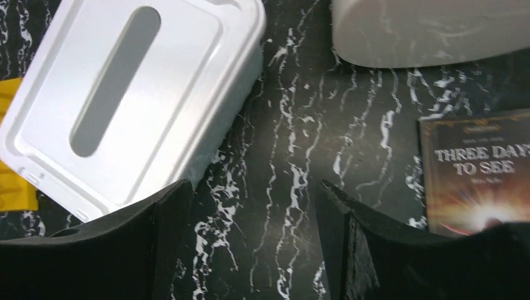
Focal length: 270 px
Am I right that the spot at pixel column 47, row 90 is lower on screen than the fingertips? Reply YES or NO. NO.
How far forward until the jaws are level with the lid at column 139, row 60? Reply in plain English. The forward distance from the fingertips along the approach axis to the lid at column 139, row 60 is 0.16 metres.
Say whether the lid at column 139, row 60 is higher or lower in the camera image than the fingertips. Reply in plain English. The lid at column 139, row 60 is higher in the camera image.
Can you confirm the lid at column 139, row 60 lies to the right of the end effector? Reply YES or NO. NO
